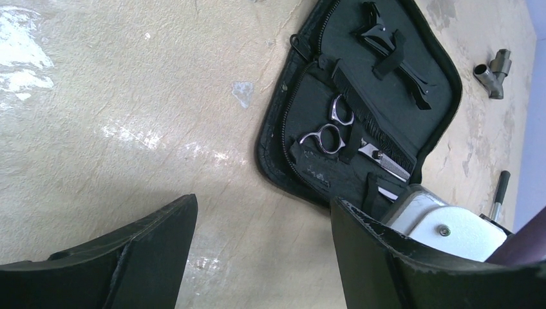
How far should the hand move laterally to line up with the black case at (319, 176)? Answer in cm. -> My estimate is 4.2cm to the right.
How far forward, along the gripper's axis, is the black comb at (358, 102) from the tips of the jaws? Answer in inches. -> The black comb at (358, 102): 4.4in.
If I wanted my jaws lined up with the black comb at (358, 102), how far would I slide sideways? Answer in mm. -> My estimate is 79mm to the right.
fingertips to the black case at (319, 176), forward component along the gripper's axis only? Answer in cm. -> 5.3cm or so.
